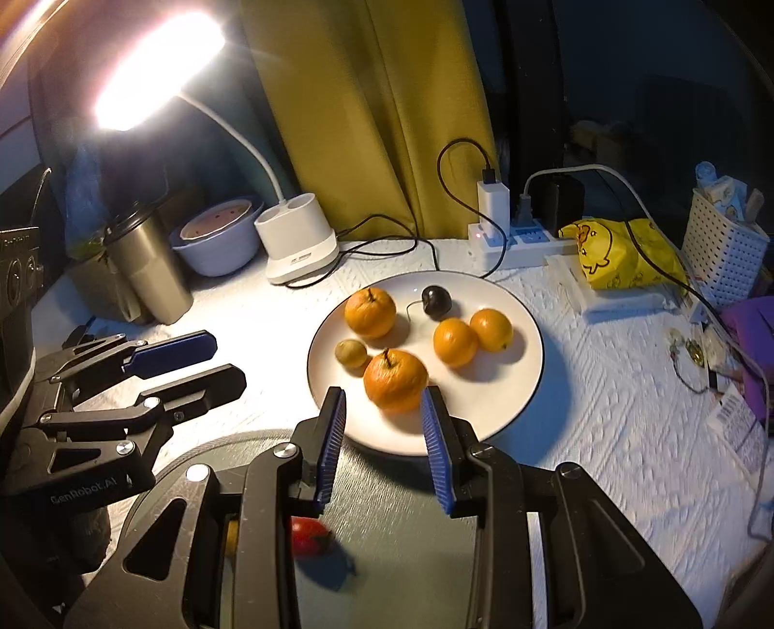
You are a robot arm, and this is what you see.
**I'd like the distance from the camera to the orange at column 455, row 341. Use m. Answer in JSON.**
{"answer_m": 0.205}

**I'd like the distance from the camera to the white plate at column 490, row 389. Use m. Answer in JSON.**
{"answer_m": 0.201}

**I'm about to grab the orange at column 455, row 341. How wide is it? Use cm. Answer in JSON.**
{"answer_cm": 3.4}

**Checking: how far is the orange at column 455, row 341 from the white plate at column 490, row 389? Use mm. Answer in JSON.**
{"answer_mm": 44}

